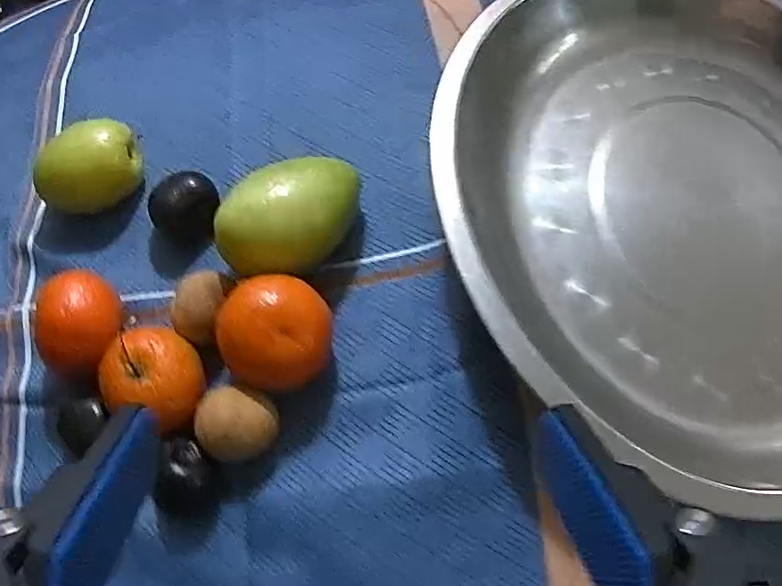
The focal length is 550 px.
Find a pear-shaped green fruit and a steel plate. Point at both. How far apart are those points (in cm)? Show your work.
Pear-shaped green fruit: at (289, 211), depth ~ 17.0 cm
Steel plate: at (695, 224), depth ~ 17.7 cm
Difference in the image plane ~ 15.1 cm
Depth difference = 17.7 - 17.0 = 0.7 cm
Straight-line distance = sqrt(difference in the image plane**2 + depth difference**2) = sqrt(15.1**2 + 0.7**2) = 15.1 cm
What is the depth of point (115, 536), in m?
0.082
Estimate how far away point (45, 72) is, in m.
0.268
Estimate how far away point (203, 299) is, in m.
0.177
